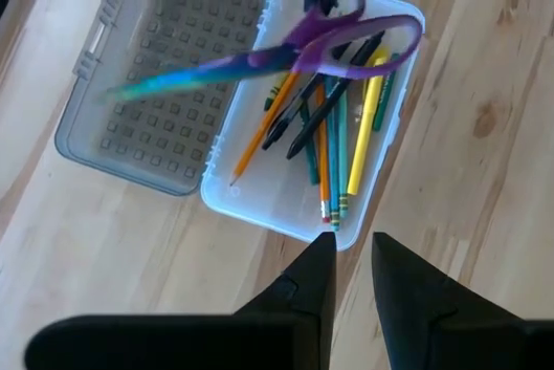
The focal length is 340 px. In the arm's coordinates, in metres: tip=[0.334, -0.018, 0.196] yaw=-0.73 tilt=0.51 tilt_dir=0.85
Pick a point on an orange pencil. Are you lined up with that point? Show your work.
Orange pencil: at (290, 82)
Where the gripper would land: (340, 249)
Error right in the image ≈ -0.045 m
Error up in the image ≈ 0.151 m
Image right, in the arm's axes = (cos(yaw), sin(yaw)) = (cos(-0.73), sin(-0.73)) = (0.745, -0.667)
Image up, in the arm's axes = (-sin(yaw), cos(yaw)) = (0.667, 0.745)
Move = error right × image right + error up × image up = -0.045 × (0.745, -0.667) + 0.151 × (0.667, 0.745) = (0.067, 0.143) m
Goal = tip + move = (0.334, -0.018) + (0.067, 0.143) = (0.401, 0.125) m
Distance to move = √(0.067² + 0.143²) = 0.158 m
Lined up (within 0.02 m)? 0.158 ≥ 0.02, so no
